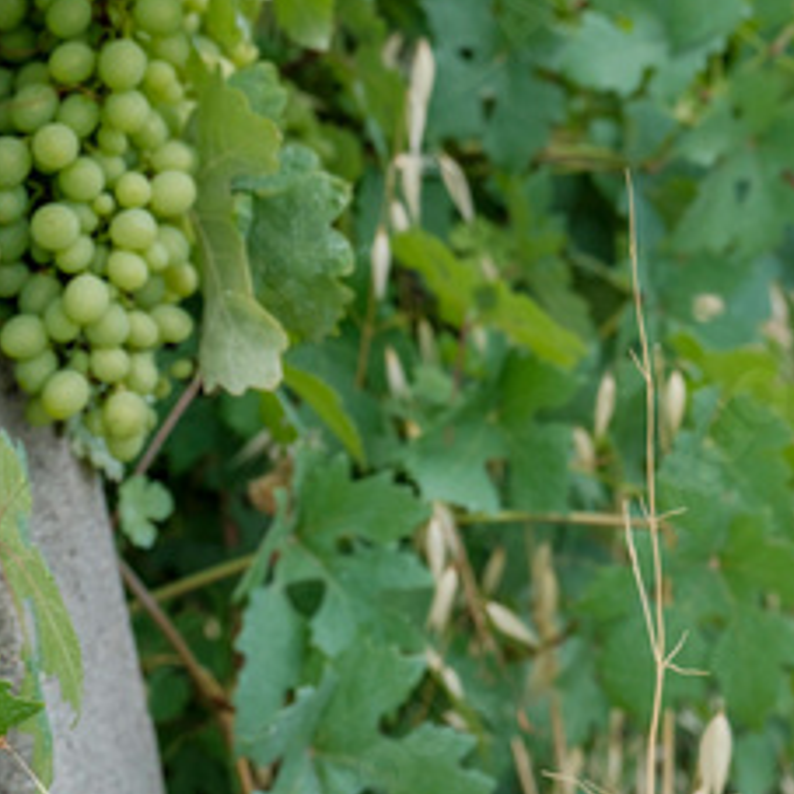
If I'm looking through this camera, how far away is the grape leaf at (225, 246)? Tell me briefly.
Answer: Estimated at 0.682 m.
From where this photo was taken, how far away is the bunch of green grapes at (82, 187)? Tell me briefly.
Answer: Looks like 0.634 m.
